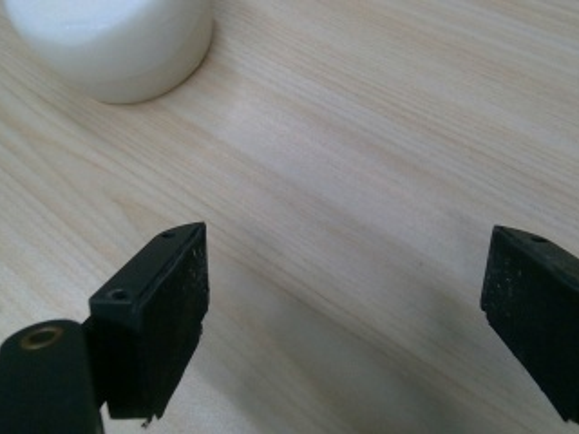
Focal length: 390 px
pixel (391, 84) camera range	14.4 cm
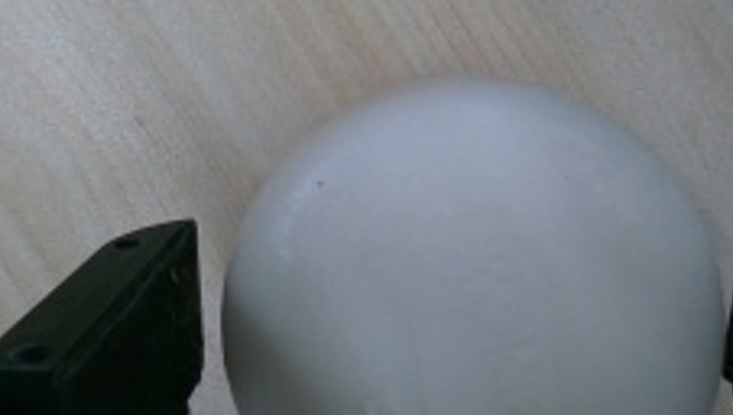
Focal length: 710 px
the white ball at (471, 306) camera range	8.5 cm
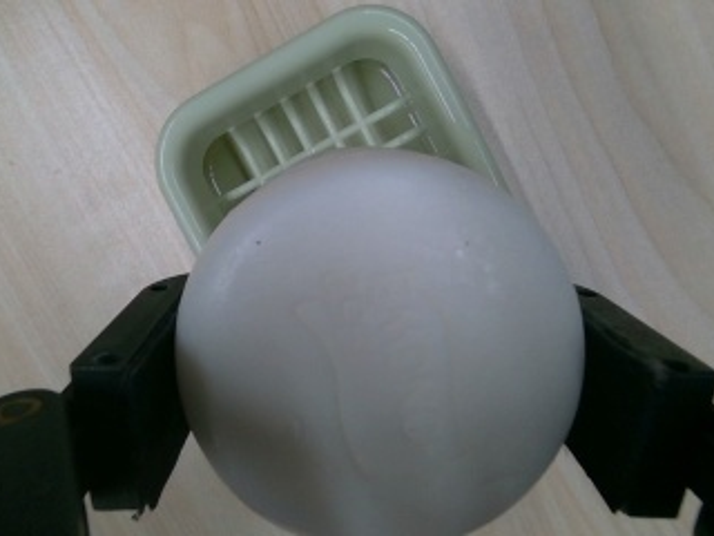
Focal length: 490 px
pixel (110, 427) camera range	6.4 cm
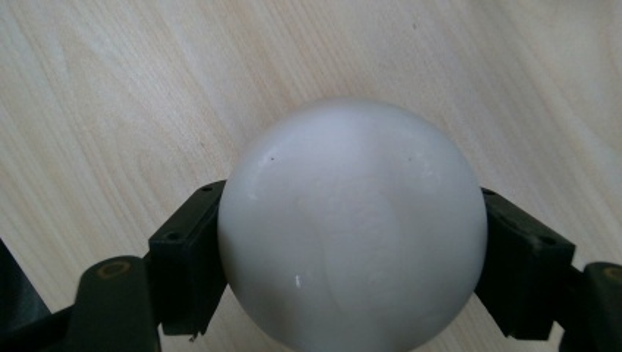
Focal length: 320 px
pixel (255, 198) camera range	6.9 cm
